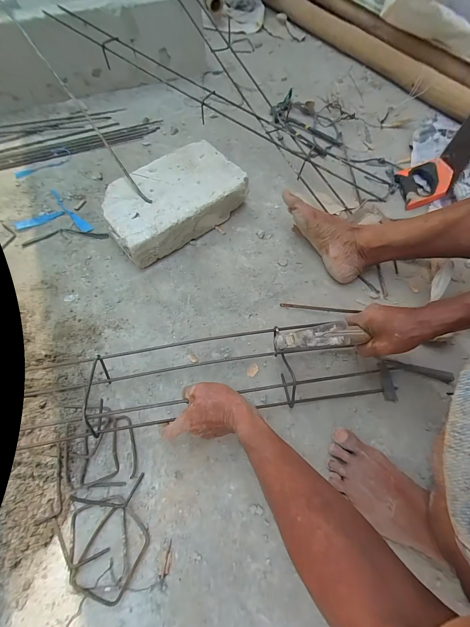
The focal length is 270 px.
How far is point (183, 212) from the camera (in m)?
0.58
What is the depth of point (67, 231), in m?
0.62
